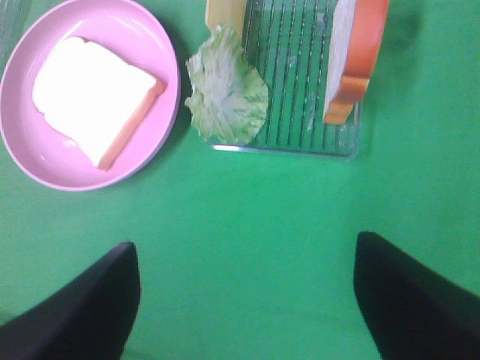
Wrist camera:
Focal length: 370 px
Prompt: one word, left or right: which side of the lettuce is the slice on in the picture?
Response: left

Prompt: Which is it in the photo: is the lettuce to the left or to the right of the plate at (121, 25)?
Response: right

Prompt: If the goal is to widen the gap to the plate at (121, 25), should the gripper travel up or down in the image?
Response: down

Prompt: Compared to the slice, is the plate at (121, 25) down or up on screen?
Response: up

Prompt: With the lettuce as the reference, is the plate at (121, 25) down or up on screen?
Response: up

